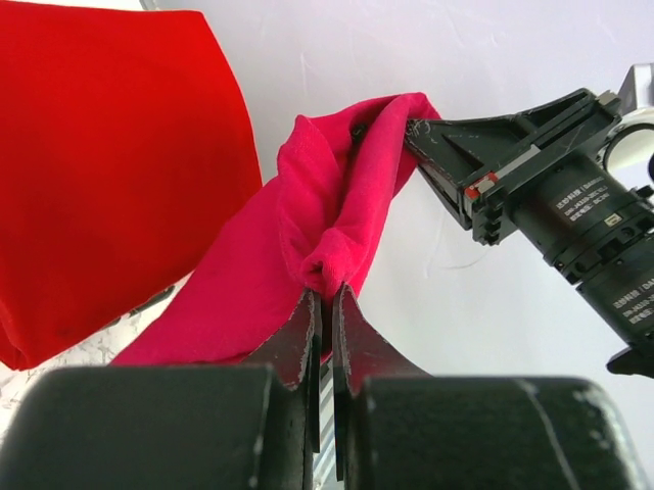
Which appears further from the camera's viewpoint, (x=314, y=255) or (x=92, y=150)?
(x=92, y=150)

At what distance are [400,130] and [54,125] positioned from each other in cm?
23.8

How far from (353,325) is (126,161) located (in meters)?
0.277

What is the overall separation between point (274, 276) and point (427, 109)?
0.180 metres

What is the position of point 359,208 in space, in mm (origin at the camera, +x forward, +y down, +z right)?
(177, -17, 12)

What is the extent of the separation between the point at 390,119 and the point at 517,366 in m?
0.436

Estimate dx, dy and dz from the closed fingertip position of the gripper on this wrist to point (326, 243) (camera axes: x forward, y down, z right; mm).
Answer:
(0, -20, -1)

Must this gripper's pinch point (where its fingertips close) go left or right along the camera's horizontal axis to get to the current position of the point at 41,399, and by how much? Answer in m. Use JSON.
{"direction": "left", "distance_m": 0.022}

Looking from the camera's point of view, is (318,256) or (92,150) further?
(92,150)

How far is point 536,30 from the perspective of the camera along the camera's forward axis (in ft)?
1.287

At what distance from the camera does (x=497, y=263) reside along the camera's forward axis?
500mm

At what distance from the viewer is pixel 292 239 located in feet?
0.573

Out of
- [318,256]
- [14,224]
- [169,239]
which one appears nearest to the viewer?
[318,256]

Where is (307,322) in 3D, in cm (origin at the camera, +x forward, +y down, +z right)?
(10.6, 2.0, -0.7)

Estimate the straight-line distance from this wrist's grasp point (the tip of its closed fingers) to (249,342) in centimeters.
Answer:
5.0

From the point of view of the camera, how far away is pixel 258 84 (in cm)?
54.9

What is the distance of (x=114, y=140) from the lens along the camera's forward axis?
0.303m

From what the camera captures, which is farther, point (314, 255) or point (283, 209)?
point (283, 209)

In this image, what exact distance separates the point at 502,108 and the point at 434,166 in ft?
0.734

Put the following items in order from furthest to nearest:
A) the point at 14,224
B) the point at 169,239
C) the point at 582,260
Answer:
the point at 169,239
the point at 14,224
the point at 582,260

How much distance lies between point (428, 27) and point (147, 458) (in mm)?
493

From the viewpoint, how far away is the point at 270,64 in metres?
0.531

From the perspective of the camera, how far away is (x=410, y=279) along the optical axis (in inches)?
22.11

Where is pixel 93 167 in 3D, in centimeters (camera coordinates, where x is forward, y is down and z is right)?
(29.1, -5.8, -17.6)

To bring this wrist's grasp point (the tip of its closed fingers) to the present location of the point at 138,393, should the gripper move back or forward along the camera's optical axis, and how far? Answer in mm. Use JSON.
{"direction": "back", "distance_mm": 117}

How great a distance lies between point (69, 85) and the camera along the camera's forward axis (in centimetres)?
28.4

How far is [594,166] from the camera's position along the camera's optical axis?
0.741ft
